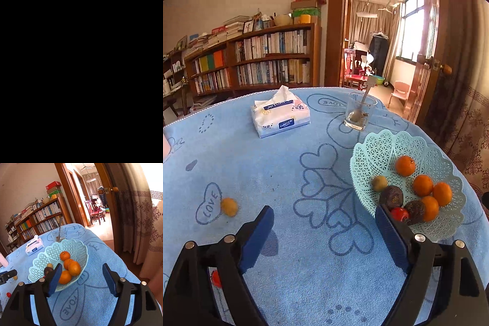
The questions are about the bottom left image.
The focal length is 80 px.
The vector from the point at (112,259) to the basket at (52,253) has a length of 23.5 cm.
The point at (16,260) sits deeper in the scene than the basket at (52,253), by 10.6 cm.
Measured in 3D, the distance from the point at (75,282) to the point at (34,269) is 16.0 cm.
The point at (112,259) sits 19.3 cm from the camera.
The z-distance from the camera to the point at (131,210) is 70.2 cm.
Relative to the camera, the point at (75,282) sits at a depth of 19.7 cm.
